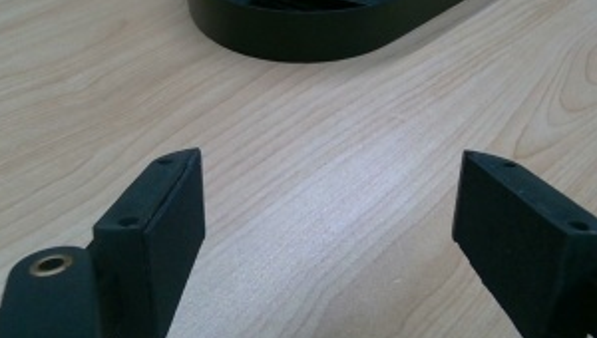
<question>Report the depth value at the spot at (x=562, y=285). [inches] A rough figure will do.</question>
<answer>3 inches or so.</answer>
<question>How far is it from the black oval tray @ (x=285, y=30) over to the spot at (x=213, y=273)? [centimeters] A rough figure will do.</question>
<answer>About 13 centimeters.</answer>
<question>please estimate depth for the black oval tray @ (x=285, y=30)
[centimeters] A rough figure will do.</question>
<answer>Close to 22 centimeters.</answer>
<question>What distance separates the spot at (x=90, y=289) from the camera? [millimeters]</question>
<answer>Its depth is about 60 millimeters.</answer>
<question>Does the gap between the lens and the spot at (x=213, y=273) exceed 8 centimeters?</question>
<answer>yes</answer>
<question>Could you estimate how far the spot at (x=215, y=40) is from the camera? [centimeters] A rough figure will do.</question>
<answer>That's 25 centimeters.</answer>
